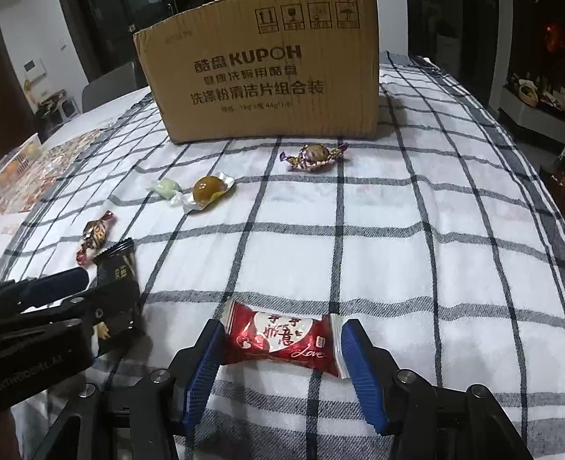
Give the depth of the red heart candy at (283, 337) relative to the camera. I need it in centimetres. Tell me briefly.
11.0 centimetres, roughly.
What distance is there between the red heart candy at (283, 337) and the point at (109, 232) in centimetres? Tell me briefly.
Close to 19.9 centimetres.
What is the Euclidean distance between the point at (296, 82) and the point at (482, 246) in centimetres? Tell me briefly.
Looks like 19.7 centimetres.
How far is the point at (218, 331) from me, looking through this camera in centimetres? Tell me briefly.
About 10.6 centimetres from the camera.
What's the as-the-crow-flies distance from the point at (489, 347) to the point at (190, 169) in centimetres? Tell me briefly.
Roughly 28.2 centimetres in a straight line.
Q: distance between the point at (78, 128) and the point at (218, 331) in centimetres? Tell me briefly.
Close to 92.2 centimetres.
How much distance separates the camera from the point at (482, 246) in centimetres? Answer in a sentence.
I'd say 14.2 centimetres.
